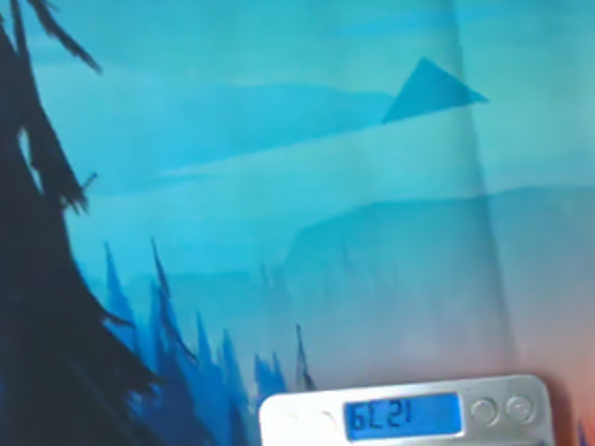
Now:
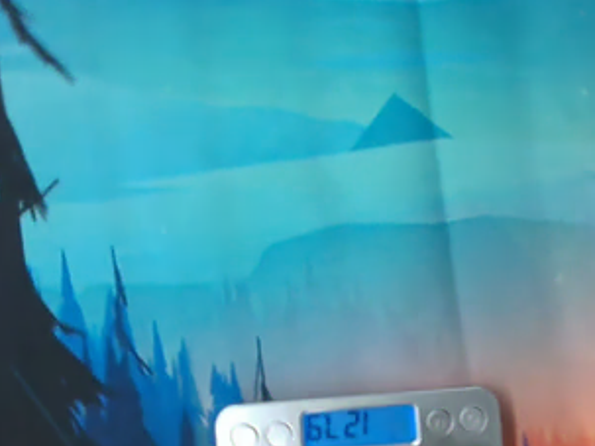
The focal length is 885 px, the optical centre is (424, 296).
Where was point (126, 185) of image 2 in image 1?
[161, 175]
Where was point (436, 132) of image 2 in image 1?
[471, 97]
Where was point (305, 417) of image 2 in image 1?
[348, 407]
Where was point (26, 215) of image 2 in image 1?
[69, 209]
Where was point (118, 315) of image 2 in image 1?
[163, 305]
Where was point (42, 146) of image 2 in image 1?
[79, 140]
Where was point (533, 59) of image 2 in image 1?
[576, 6]
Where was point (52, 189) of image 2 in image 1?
[91, 182]
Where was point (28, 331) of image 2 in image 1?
[81, 324]
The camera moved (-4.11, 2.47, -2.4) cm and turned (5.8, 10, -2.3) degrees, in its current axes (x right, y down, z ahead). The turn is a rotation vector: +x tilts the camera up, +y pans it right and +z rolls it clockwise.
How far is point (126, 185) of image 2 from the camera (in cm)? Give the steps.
Match in image 1: (161, 175)
Lens distortion: small
Corrected for the turn = (161, 175) rotated by (-5.8, -10, 2.3) degrees = (-11, 246)
Disparity in x = -11 - 126 = -137 px
Pixels from centre = -11 - 424 = -435 px
Depth = (focal length * move right - pixels from centre * move ahead) / disparity = (885 * (-4.11) - (-435) * (-2.4)) / (-137) = (-3637.35 - 1044) / (-137) = -4681.35 / (-137) = 34.2 cm
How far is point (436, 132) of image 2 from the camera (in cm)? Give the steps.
Match in image 1: (471, 97)
Lens distortion: small
Corrected for the turn = (471, 97) rotated by (-5.8, -10, 2.3) degrees = (323, 188)
Disparity in x = 323 - 436 = -113 px
Pixels from centre = 323 - 424 = -101 px
Depth = (focal length * move right - pixels from centre * move ahead) / disparity = (885 * (-4.11) - (-101) * (-2.4)) / (-113) = (-3637.35 - 242.4) / (-113) = -3879.75 / (-113) = 34.3 cm
